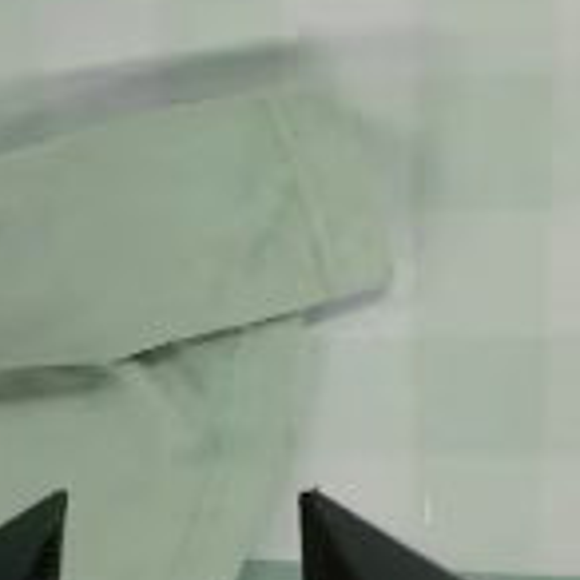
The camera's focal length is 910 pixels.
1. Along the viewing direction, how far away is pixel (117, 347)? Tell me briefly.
30.6 cm from the camera.
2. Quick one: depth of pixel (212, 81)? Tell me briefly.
About 30.0 cm.
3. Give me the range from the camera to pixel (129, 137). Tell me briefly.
30.1 cm or so.
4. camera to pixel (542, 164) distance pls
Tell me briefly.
Around 29.4 cm.
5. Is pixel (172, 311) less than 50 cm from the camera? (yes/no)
yes
